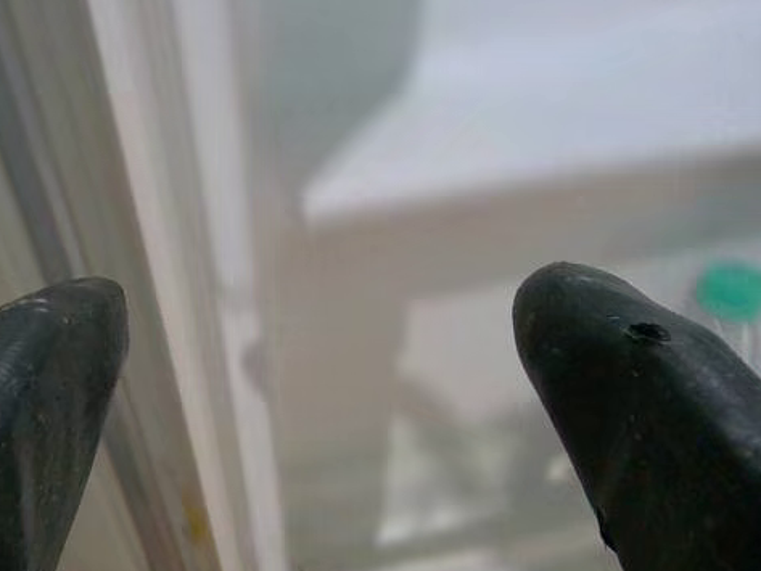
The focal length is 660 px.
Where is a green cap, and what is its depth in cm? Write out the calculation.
Pixel: (732, 288)
Opposite edges: (730, 320), (740, 260)
Size in pixels = √((740 − 730)² + (320 − 260)²) = 61 px
True size ≈ 3.1 cm
Distance = focal length × true size / size in pixels = 660 × 3.1 / 61 = 33.5 cm
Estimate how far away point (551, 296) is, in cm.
9.3
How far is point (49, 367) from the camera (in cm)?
7.0
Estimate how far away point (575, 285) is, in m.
0.091
